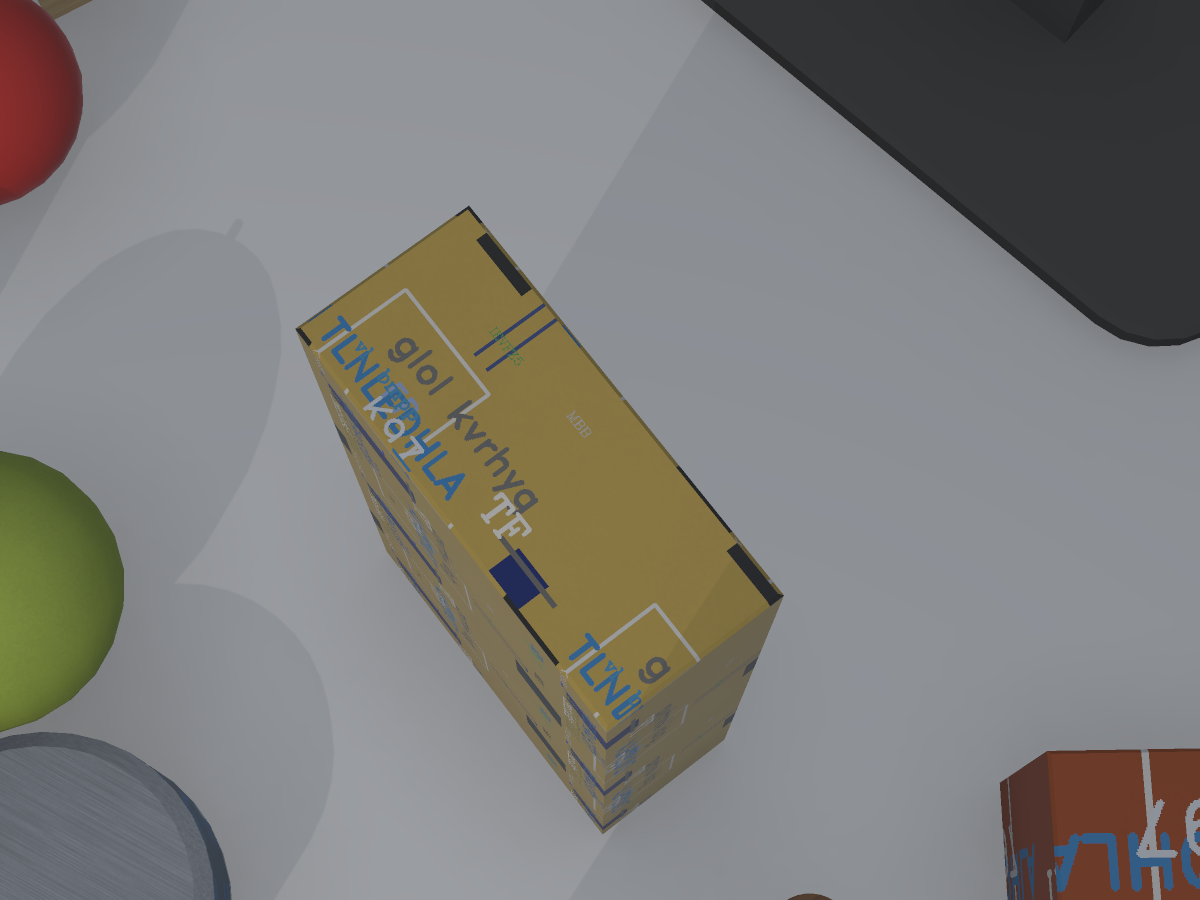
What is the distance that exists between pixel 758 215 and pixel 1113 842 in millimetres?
200

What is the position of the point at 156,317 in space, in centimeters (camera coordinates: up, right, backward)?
(3.6, -12.0, -58.9)

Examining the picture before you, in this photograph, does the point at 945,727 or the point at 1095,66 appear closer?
the point at 945,727

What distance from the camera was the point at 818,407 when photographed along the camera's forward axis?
1.912 feet

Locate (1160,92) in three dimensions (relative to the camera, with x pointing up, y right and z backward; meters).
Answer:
(0.098, 0.154, -0.597)

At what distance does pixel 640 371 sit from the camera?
58.5 centimetres

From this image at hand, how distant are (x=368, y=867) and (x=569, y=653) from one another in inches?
7.55

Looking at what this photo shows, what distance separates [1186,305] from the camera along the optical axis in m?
0.580

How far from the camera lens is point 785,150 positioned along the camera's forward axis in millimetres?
603

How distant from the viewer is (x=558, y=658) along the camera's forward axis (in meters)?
0.379

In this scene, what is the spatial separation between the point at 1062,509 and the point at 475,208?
178mm

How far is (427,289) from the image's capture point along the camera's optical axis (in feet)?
1.303

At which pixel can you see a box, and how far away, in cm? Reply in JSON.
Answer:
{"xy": [541, 517], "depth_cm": 38.6}

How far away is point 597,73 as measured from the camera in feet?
1.997

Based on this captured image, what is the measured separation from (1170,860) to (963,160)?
0.201 metres

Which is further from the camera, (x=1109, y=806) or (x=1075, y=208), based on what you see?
(x=1075, y=208)

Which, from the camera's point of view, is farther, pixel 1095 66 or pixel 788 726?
pixel 1095 66

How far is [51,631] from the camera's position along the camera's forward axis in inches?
20.16
